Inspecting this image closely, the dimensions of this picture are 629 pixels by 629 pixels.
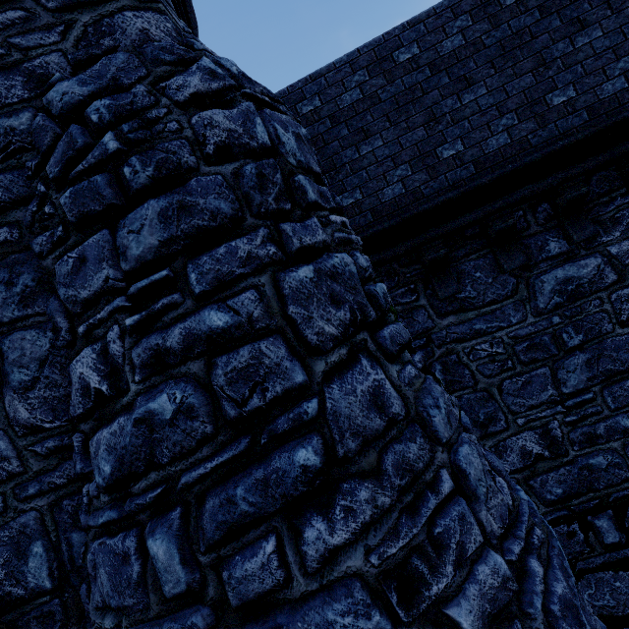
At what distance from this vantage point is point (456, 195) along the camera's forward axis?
4.32 m

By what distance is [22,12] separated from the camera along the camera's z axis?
8.32ft

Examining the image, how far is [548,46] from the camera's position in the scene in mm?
4176

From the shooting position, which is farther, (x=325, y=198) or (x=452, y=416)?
(x=325, y=198)

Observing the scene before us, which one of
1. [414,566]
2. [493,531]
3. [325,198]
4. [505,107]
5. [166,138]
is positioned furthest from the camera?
[505,107]

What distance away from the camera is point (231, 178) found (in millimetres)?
2283

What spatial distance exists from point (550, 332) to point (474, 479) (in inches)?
142

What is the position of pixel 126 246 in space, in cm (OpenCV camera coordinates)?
(-126, -46, 211)

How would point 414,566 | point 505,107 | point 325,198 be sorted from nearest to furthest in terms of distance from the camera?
point 414,566
point 325,198
point 505,107

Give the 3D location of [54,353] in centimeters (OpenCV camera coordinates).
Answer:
(-194, 29, 235)

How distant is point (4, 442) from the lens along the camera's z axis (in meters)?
2.26

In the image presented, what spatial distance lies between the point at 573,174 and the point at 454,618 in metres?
5.14

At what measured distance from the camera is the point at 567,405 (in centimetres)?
469

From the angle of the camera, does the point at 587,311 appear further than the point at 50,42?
Yes

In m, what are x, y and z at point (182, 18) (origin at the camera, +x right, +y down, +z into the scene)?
(-2.87, -6.42, 6.82)

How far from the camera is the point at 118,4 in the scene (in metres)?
2.63

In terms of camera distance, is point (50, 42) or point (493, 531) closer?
point (493, 531)

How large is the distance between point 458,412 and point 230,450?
6.34 feet

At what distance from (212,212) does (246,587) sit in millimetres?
2257

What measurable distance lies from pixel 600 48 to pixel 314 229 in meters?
4.96

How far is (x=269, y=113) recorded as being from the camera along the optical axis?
2.59 meters

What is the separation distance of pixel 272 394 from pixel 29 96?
3.03 meters

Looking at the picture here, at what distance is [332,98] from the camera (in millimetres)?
4574
